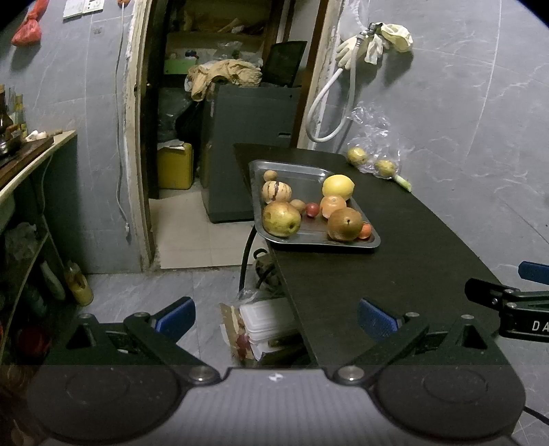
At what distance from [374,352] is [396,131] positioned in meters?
0.814

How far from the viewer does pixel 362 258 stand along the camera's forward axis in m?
0.375

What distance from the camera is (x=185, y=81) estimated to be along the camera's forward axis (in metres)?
1.457

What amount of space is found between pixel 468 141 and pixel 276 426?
68.5 cm

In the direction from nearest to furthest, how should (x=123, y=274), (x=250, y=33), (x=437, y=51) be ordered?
(x=437, y=51) → (x=123, y=274) → (x=250, y=33)

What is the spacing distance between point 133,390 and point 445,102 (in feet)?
2.543

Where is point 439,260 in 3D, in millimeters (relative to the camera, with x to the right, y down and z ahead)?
(308, 44, 411)

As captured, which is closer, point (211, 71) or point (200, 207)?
point (211, 71)

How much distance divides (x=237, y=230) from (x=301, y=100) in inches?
35.25

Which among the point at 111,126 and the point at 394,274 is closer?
the point at 394,274

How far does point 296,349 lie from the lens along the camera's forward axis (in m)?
0.760

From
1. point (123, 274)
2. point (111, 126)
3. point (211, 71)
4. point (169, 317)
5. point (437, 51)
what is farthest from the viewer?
point (211, 71)

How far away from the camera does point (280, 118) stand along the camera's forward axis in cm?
131.3

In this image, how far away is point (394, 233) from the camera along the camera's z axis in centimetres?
45.7

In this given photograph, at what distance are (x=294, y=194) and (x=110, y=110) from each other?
0.773 meters

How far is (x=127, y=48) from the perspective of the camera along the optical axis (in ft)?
1.928

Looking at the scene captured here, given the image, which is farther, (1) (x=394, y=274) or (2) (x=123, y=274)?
(2) (x=123, y=274)

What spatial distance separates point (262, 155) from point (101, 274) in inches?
42.56

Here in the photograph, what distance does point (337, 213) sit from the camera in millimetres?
366

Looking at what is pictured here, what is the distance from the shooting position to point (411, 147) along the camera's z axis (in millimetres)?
649

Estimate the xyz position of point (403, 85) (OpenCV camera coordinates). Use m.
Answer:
(0.401, -0.485, 0.631)

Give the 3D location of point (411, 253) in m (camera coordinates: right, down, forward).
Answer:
(0.243, 0.028, 0.414)

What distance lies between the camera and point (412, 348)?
7.4cm
